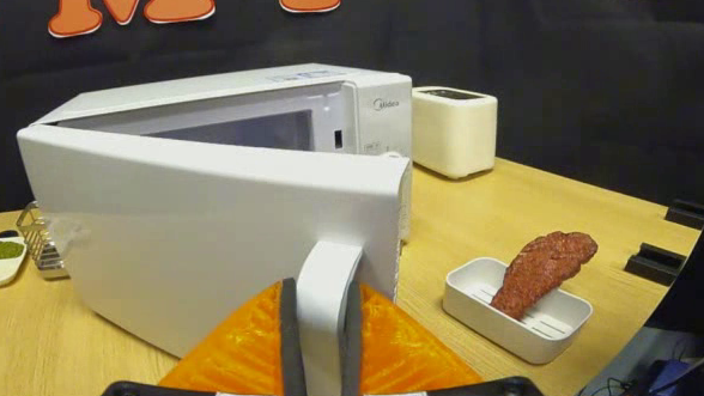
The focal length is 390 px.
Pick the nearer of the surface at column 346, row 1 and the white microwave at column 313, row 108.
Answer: the white microwave at column 313, row 108
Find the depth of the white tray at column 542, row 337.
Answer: ~11 in
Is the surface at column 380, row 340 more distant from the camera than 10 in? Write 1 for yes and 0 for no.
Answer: 0
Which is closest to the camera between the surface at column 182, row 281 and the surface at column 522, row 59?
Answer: the surface at column 182, row 281
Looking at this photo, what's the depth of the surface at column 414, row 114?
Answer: ~30 in
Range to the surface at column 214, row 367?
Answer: ~4 in
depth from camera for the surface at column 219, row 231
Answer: ~7 in
